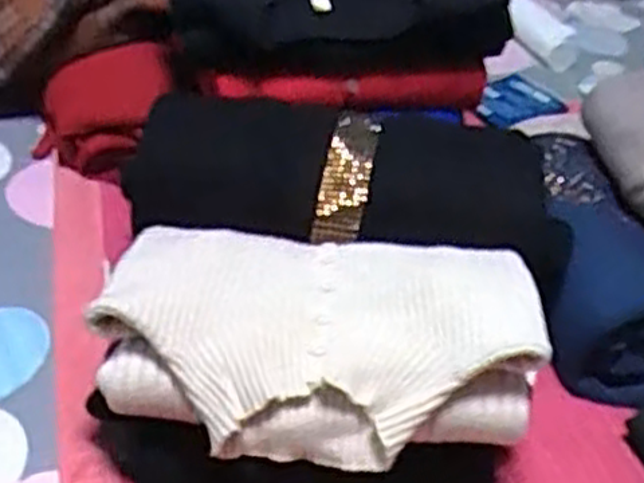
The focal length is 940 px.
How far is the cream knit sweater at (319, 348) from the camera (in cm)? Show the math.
Edge pixels: (86, 321), (552, 357)
Physical size ≈ 28.6 cm
Size in the image = √((552 - 86)² + (357 - 321)²) = 467 px
Depth = focal length × physical size / size in the image = 940 × 28.6 / 467 = 57.6 cm
